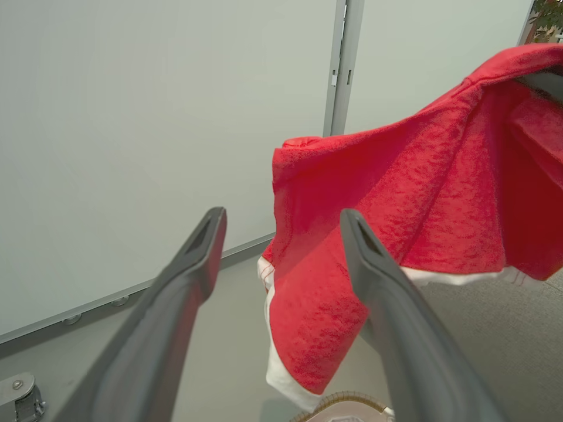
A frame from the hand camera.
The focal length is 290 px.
The camera is separated from the spot at pixel column 428, row 177 by 0.14 m.
From the lens, the spot at pixel column 546, row 310 is about 0.33 m away.
The spot at pixel column 76, row 180 has a depth from the camera of 0.44 m.
By my estimate, the spot at pixel column 331, row 212 is 0.17 m from the camera.
The spot at pixel column 115, row 216 sits 0.50 m from the camera.
Looking at the spot at pixel column 105, row 262 and the spot at pixel column 477, row 288, the one further back is the spot at pixel column 105, row 262.
